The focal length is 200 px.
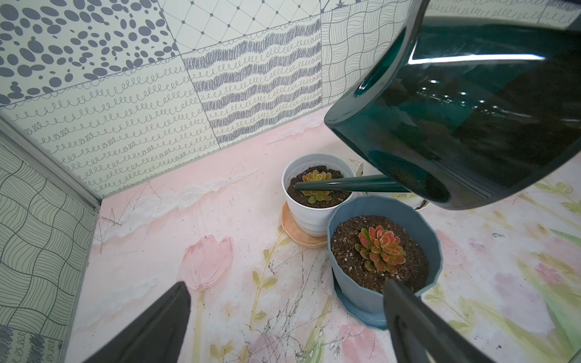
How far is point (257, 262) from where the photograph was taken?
0.40m

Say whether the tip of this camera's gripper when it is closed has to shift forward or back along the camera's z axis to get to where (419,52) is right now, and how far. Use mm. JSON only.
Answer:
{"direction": "forward", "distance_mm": 51}

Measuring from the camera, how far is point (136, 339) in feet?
0.21

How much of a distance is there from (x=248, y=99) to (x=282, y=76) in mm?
130

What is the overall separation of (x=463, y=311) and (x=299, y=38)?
0.69 m

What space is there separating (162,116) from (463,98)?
64.2 centimetres

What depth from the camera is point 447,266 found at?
34.8cm

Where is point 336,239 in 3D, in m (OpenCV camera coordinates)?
(0.075, 0.088, 0.307)

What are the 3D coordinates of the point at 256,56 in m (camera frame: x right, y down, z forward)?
(-0.087, -0.326, 0.589)

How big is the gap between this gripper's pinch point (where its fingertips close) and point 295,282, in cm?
29.8

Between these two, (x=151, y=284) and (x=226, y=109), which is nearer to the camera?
(x=151, y=284)

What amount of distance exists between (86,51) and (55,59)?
5.8 centimetres

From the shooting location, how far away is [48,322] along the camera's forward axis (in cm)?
38.5

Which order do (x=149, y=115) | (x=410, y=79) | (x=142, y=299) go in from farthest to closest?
(x=149, y=115)
(x=142, y=299)
(x=410, y=79)

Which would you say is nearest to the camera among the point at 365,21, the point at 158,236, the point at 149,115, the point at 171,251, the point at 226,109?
the point at 171,251

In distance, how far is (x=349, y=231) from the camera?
31.3 cm

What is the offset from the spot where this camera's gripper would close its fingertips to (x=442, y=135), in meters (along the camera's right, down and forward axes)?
(0.122, -0.080, 0.064)

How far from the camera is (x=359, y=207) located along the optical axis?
32.0 cm

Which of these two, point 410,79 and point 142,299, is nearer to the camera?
point 410,79

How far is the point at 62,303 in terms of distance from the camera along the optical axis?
424 mm

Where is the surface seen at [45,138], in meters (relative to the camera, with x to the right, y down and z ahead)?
(-0.575, -0.086, 0.485)

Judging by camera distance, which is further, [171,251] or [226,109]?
[226,109]

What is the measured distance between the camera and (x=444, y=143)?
0.529ft

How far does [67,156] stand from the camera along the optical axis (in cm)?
52.5

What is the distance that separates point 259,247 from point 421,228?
287mm

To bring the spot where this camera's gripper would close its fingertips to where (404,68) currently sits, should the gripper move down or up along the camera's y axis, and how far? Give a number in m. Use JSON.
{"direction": "up", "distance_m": 0.126}

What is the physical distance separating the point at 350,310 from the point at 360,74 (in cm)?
76.4
